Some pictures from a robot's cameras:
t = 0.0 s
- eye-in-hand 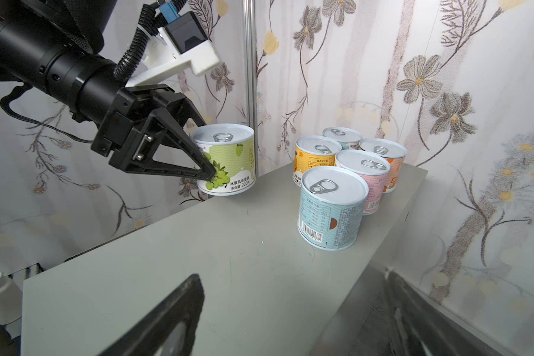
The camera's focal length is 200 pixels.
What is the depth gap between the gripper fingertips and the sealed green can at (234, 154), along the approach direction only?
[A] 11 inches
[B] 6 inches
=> [B] 6 inches
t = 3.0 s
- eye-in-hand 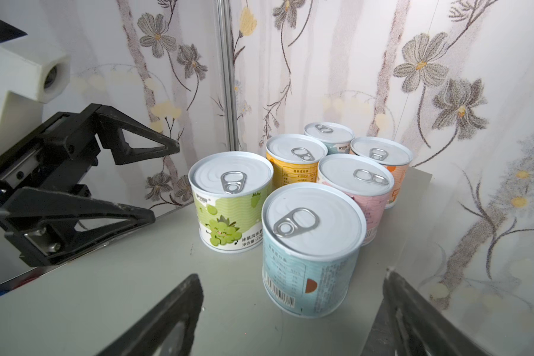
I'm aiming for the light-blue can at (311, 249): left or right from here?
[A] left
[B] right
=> [B] right
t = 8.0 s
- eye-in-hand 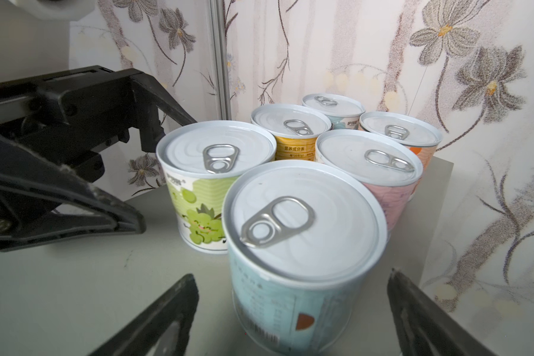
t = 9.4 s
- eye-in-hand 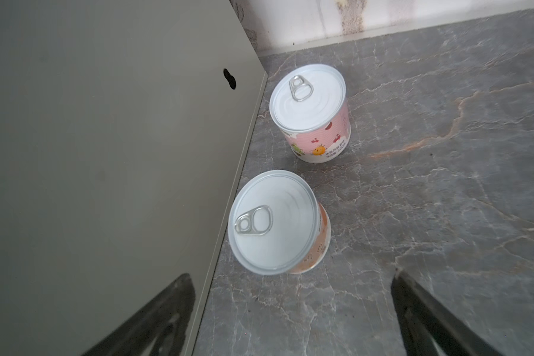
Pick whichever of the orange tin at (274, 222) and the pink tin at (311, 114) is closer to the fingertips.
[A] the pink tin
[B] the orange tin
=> [B] the orange tin
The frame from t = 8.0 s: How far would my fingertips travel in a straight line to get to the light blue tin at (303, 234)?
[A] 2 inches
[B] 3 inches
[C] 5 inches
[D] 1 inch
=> [D] 1 inch
